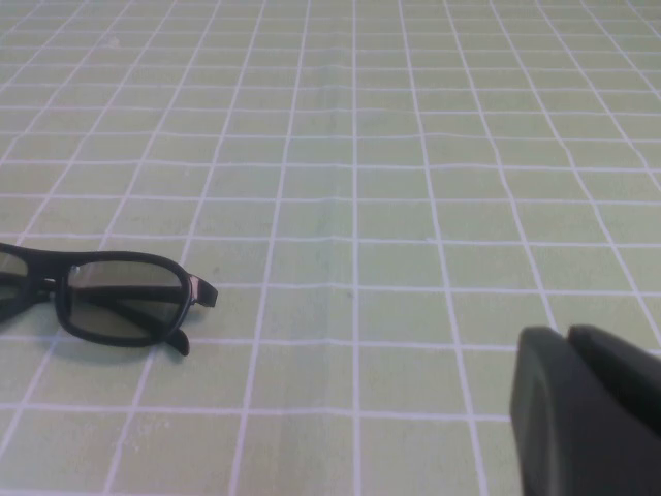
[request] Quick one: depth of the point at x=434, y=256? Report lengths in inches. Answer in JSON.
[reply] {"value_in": 14.4}
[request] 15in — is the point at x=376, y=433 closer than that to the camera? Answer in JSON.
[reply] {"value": true}
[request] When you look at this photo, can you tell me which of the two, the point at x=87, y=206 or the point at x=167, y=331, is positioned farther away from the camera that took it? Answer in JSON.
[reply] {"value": "point at x=87, y=206"}
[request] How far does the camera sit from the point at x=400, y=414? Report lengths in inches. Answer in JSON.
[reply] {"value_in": 11.1}
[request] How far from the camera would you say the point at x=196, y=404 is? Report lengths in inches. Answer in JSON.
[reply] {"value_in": 11.3}
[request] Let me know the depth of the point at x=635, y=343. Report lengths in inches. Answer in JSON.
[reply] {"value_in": 12.3}
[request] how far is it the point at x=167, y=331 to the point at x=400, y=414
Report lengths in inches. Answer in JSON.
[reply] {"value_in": 4.7}
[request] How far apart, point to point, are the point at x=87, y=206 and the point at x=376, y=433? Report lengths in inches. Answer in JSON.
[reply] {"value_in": 9.6}
